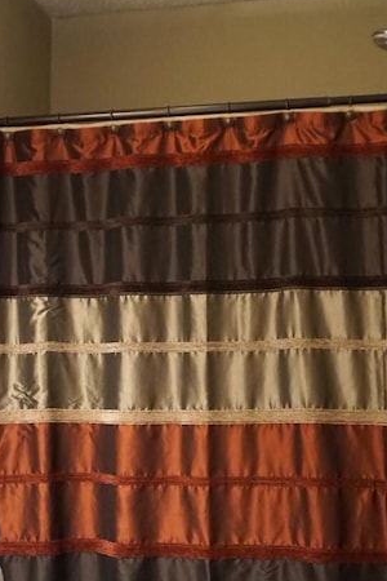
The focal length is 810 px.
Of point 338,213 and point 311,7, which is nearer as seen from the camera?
point 338,213

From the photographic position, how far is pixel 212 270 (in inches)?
82.4

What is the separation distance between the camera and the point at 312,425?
2.00 metres

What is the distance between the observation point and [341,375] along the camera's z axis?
2014mm

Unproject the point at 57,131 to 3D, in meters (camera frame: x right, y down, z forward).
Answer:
(-0.36, -0.42, 2.19)

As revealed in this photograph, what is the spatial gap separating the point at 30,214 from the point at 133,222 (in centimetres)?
29

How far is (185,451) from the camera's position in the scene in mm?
2043

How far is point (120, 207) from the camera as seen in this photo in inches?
84.3

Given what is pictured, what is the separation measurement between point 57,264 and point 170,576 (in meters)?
0.87

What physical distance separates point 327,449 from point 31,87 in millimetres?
1588

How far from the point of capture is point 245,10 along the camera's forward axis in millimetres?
2839

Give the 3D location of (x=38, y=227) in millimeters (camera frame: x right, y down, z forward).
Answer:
(-414, -164, 2161)

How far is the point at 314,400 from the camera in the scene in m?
2.00

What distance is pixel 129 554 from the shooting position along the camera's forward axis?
202 centimetres

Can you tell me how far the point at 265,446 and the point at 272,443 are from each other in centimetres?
2

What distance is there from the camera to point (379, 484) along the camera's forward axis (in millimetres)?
1978

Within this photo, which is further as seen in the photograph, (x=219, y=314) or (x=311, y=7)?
(x=311, y=7)

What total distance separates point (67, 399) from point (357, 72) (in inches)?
58.5

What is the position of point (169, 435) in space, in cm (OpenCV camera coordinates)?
(-6, 38, 206)

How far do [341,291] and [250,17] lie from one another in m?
1.24
